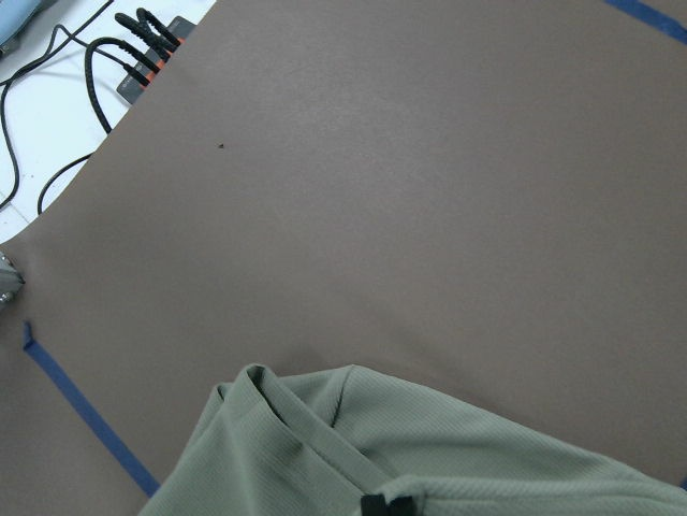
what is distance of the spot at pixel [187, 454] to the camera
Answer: 28.3 cm.
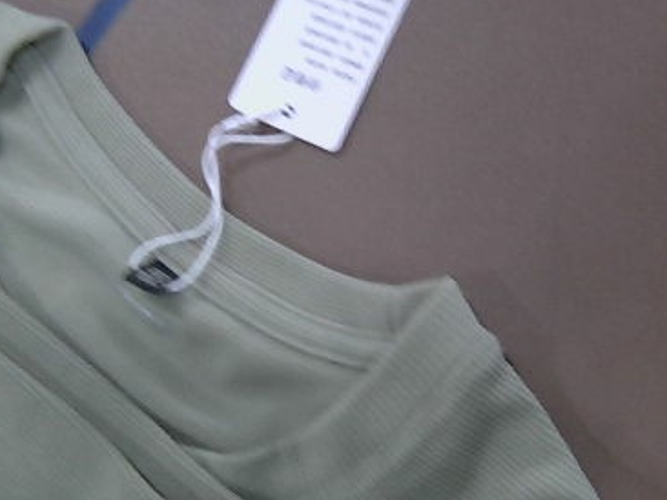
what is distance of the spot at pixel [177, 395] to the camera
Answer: 27.9 cm.
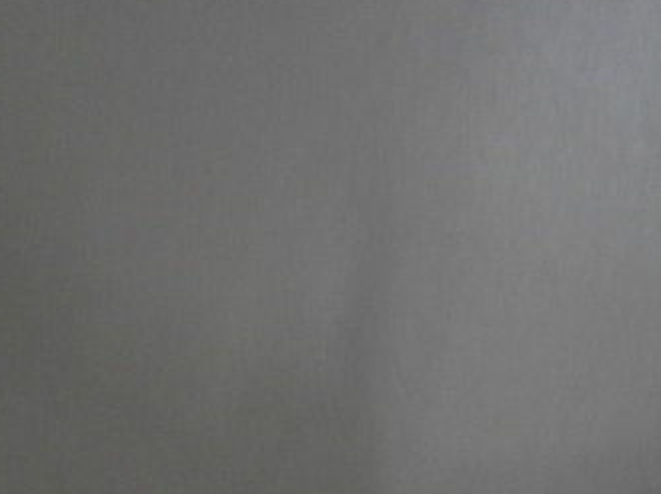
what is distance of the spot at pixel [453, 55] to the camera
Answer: 21.8 cm.
